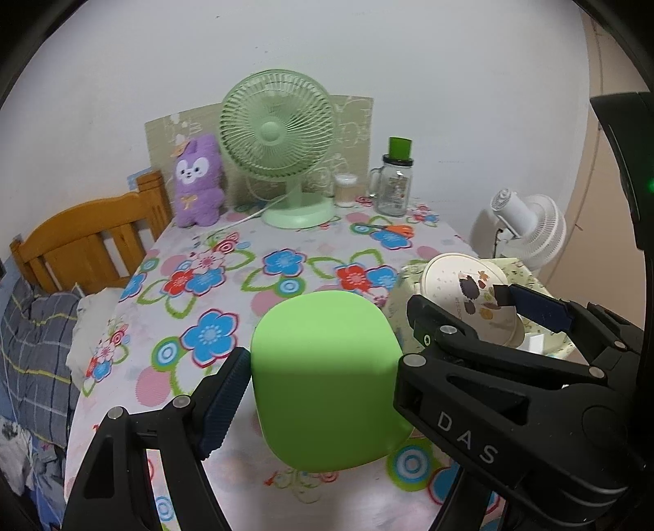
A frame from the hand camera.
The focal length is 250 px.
[INFO] the surface at (x=338, y=112) vs the lime-green rounded container at (x=327, y=380) nearer camera: The lime-green rounded container at (x=327, y=380).
[INFO] range to the surface at (x=430, y=313): 0.11 meters.
[INFO] closer one (the surface at (x=124, y=298), the surface at (x=482, y=297)): The surface at (x=482, y=297).
